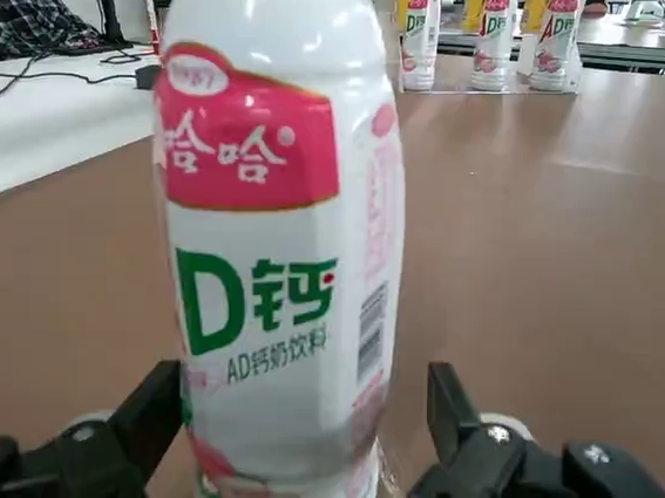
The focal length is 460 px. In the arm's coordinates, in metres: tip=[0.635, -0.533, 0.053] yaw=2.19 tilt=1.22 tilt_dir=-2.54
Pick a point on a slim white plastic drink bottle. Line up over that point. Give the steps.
Slim white plastic drink bottle: at (277, 155)
Where the gripper would land: (309, 471)
Offset right in the picture ~ -0.003 m
Offset up in the picture ~ -0.040 m (as if seen from straight overhead; perspective puts the point's pixel above the landing spot)
Picture right, in the arm's axes = (cos(yaw), sin(yaw)) = (cos(2.19), sin(2.19)) = (-0.580, 0.814)
Picture up, in the arm's axes = (-sin(yaw), cos(yaw)) = (-0.814, -0.580)
Move = offset right * picture right + offset up * picture up = -0.003 * (-0.580, 0.814) + (-0.040) * (-0.814, -0.580) = (0.034, 0.021) m
Target = tip + move = (0.635, -0.533) + (0.034, 0.021) = (0.669, -0.512) m
Distance to move = sqrt(0.034**2 + 0.021**2) = 0.040 m
Lined up before moving (within 0.02 m)? 0.040 >= 0.02, so no
